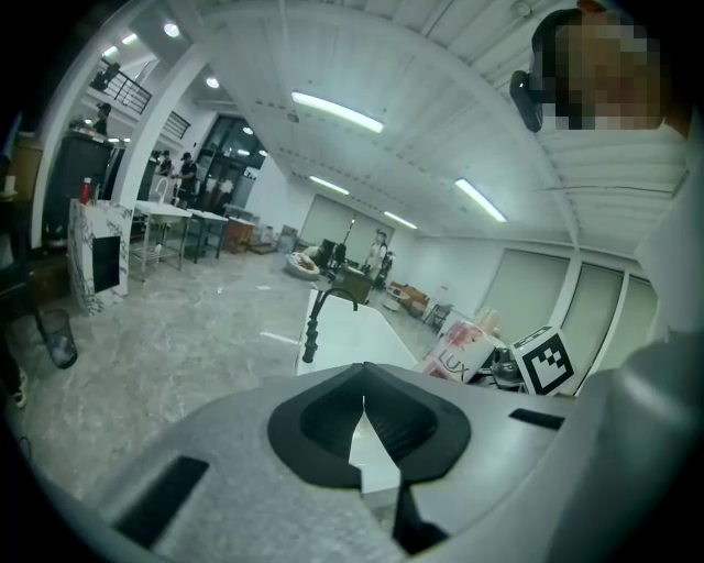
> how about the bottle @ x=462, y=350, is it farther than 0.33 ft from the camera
yes
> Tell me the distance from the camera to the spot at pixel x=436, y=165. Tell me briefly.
Looks like 7.6 ft.
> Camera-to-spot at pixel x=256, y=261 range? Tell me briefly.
Estimated at 11.7 ft.
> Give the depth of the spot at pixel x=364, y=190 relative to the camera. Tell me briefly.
About 16.0 ft from the camera.
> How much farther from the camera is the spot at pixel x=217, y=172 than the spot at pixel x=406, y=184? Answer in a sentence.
It's 4.5 ft farther away.
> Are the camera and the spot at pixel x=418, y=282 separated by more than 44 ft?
no
